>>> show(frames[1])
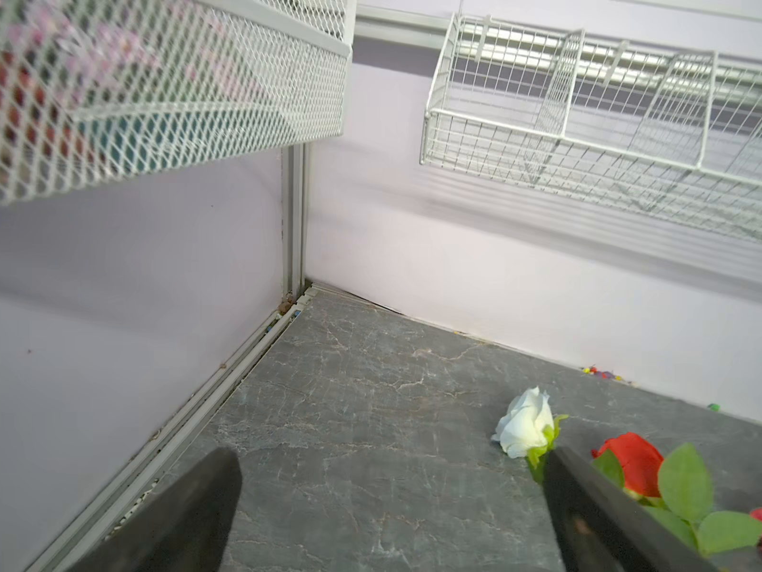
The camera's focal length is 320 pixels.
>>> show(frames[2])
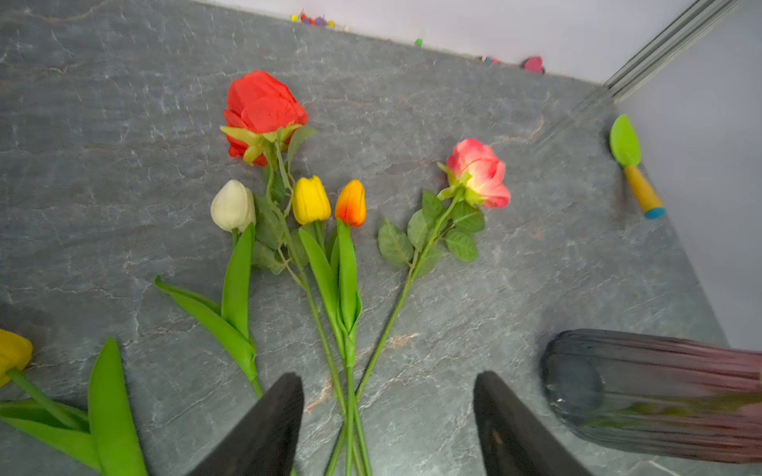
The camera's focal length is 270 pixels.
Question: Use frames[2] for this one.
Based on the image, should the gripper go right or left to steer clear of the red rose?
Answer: Right

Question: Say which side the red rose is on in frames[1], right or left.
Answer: Right

